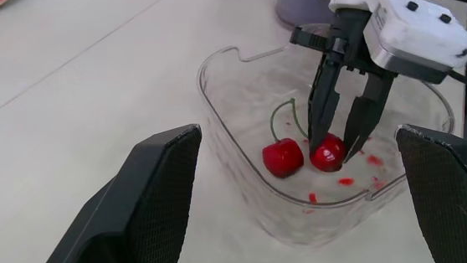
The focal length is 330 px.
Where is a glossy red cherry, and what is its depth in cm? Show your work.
Pixel: (283, 156)
Endpoints: (266, 167), (300, 150)
Apparent size = √((300 - 266)² + (167 - 150)²) = 38 px
Physical size ≈ 3.0 cm
Distance = focal length × physical size / apparent size = 330 × 3.0 / 38 = 26.1 cm
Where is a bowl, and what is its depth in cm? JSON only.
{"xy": [240, 110], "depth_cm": 29.3}
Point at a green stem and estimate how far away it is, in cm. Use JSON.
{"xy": [290, 101], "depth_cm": 30.8}
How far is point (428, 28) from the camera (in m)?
0.15
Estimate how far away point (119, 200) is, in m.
0.06
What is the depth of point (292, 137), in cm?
27.8
